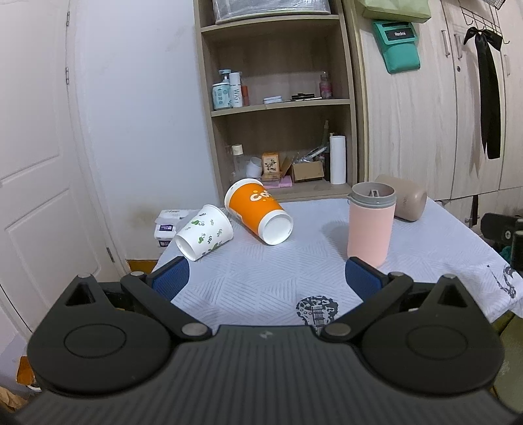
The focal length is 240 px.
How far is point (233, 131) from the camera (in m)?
1.025
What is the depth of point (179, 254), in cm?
40.3
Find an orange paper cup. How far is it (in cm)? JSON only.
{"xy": [247, 199], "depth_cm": 43.6}
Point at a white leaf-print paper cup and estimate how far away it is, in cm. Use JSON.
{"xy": [209, 229], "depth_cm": 38.3}
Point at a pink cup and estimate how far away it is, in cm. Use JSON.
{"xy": [373, 201], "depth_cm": 27.1}
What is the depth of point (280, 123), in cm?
101.4
